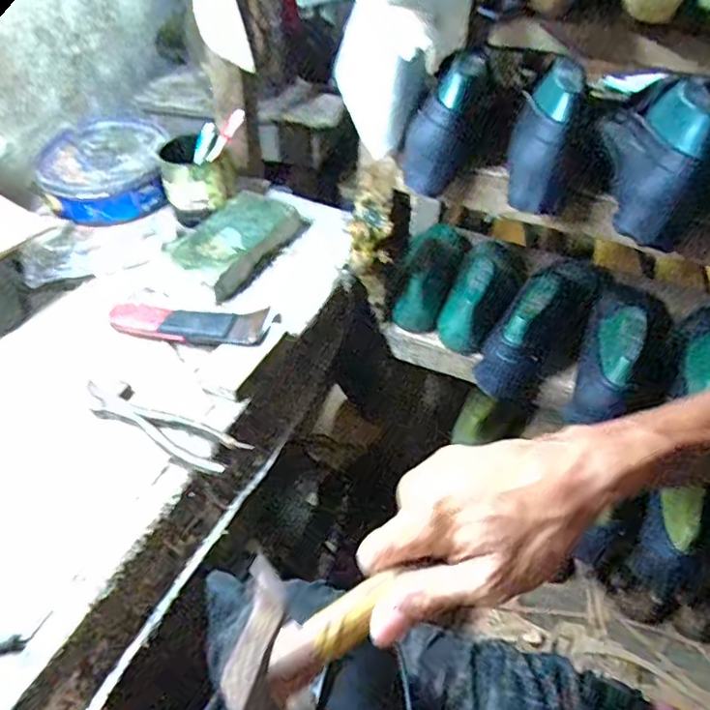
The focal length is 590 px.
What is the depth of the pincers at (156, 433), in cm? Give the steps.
Edge pixels: (90, 381), (242, 450)
True span: about 15.7 cm
Span in pixels = sqrt((242 - 90)^2 + (450 - 381)^2) = 167 px
Depth = focal length * true span / span in pixels = 590 * 15.7 / 167 = 55.5 cm
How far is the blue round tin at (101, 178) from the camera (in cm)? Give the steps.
Edge pixels: (34, 171), (159, 171)
True span: about 17.9 cm
Span in pixels = 159 - 34 = 125 px
Depth = focal length * true span / span in pixels = 590 * 17.9 / 125 = 84.5 cm
